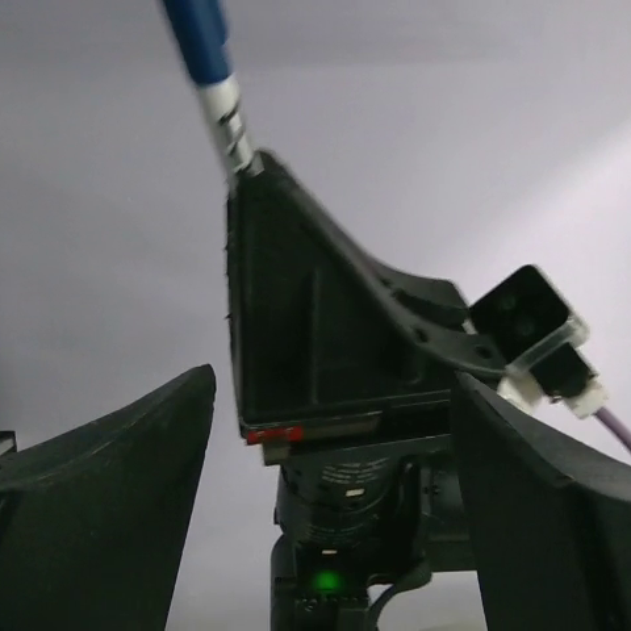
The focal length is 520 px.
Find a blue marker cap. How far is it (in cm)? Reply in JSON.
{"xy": [200, 29], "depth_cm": 11.3}
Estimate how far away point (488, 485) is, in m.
0.107
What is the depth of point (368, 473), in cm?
22.1
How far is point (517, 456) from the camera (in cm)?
8.7
